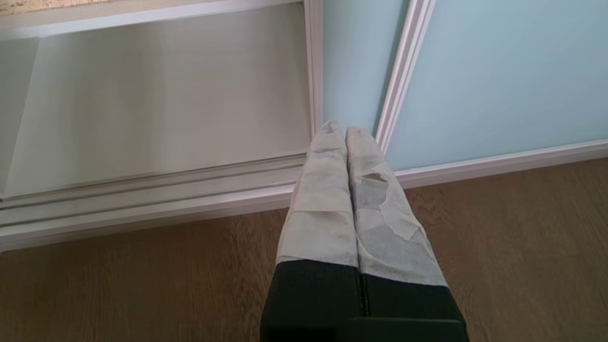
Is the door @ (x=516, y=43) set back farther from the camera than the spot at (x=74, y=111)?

No.

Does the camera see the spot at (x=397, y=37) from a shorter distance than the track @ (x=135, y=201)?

Yes.

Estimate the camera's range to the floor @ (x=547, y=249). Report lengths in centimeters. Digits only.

88.2

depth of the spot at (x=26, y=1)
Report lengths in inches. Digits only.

18.5

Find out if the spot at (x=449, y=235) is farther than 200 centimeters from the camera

No.

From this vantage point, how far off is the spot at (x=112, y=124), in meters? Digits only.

0.940

